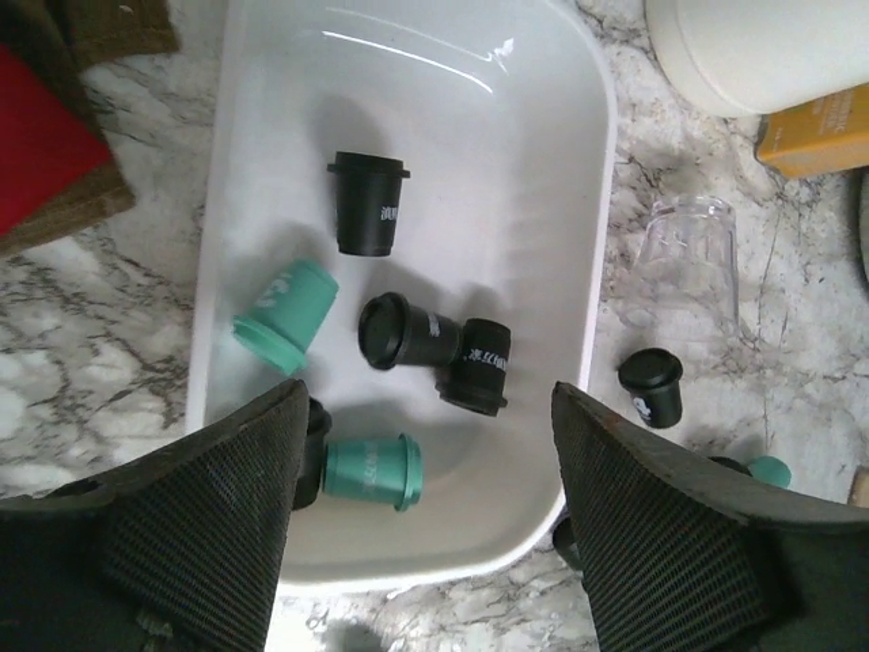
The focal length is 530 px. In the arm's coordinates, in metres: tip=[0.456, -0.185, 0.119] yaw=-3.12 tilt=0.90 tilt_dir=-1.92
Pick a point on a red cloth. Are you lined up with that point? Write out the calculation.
Red cloth: at (49, 150)
Spot straight below the gripper: (320, 352)
Error right in the picture: about -0.101 m
Error up in the picture: about 0.079 m
Picture right, in the arm's axes = (cos(yaw), sin(yaw)) = (cos(-3.12), sin(-3.12)) = (-1.000, -0.022)
Picture up, in the arm's axes = (-sin(yaw), cos(yaw)) = (0.022, -1.000)
Move = error right * picture right + error up * picture up = -0.101 * (-1.000, -0.022) + 0.079 * (0.022, -1.000) = (0.103, -0.077) m
Goal = tip + move = (0.456, -0.185) + (0.103, -0.077) = (0.559, -0.262) m
Length of the move = sqrt(0.103^2 + (-0.077)^2) = 0.129 m
Lined up (within 0.02 m)? 0.129 >= 0.02, so no
